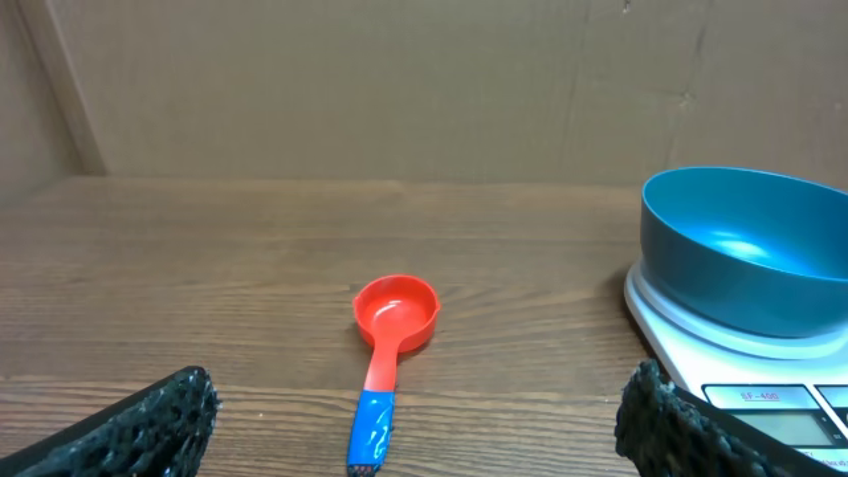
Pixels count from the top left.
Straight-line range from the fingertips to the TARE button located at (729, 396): 26.4 cm.
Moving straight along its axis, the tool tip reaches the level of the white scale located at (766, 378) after 13.9 cm.
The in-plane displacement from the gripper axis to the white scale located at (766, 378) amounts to 22.2 cm to the right and 13.0 cm down.
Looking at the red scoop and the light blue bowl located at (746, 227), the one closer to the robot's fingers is the red scoop.
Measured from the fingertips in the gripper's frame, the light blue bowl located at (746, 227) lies 28.0 cm to the right, 8.2 cm down and 26.9 cm forward.
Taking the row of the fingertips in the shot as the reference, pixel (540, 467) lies below it.
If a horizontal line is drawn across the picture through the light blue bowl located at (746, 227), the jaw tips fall below it.
